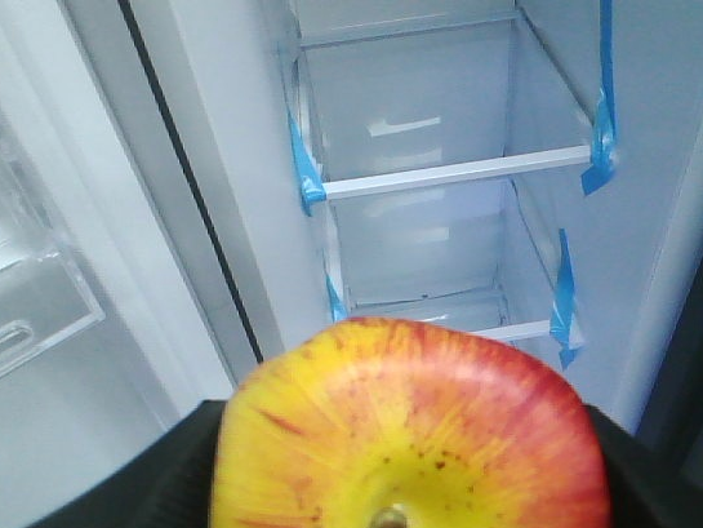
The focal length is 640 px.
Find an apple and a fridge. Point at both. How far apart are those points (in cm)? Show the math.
Apple: pixel (410, 467), depth ≈ 9.0 cm
Fridge: pixel (258, 171), depth ≈ 45.6 cm
Gap in the image plane ≈ 15.2 cm
Depth gap = 45.6 − 9.0 = 36.6 cm
Total distance = √(gap in the image plane² + depth gap²) = √(15.2² + 36.6²) = 39.6 cm
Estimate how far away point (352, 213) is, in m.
1.021
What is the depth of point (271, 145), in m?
0.502
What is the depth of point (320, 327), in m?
0.675
